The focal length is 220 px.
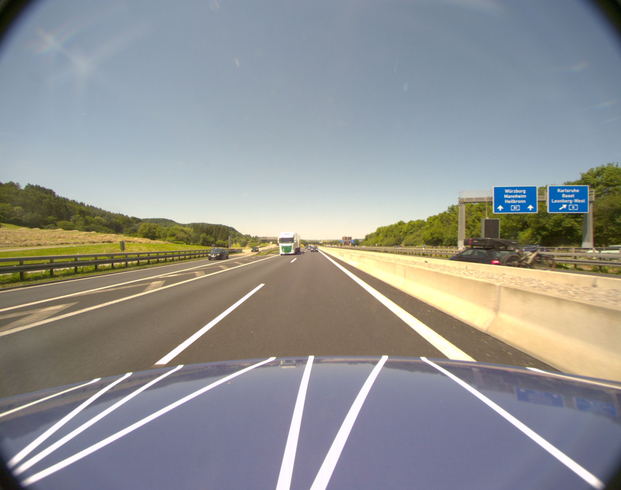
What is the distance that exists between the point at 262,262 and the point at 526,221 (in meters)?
54.7

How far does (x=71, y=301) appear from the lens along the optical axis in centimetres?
734

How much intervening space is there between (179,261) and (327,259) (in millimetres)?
16134

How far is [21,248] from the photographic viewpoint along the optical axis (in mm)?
31921

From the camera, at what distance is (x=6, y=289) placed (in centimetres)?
955

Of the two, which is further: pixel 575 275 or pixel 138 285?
pixel 138 285

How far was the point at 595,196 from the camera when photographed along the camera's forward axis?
32.2m

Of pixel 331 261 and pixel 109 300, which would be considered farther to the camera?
pixel 331 261

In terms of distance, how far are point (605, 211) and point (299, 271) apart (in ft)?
144

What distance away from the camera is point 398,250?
5240cm

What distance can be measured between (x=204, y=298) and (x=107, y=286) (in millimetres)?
6765

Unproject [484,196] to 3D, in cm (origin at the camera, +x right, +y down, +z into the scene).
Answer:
(2244, -662, 2826)

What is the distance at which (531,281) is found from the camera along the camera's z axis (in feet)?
17.8

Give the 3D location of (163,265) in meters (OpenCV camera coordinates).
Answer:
(-13.96, 1.66, 20.48)

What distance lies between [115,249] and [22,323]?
43.6 metres

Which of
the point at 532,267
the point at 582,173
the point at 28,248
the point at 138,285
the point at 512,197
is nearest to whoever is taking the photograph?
the point at 532,267

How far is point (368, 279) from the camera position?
9.98 metres

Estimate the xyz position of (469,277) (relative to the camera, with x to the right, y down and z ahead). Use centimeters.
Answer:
(465, 88, 641)

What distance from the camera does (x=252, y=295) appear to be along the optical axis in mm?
7560

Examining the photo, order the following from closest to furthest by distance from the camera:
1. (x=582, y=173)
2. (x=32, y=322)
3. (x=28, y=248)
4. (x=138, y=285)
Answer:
(x=32, y=322)
(x=138, y=285)
(x=28, y=248)
(x=582, y=173)

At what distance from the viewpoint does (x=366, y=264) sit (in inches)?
470

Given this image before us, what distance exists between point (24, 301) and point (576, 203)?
1930 inches

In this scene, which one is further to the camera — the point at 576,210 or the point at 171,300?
the point at 576,210
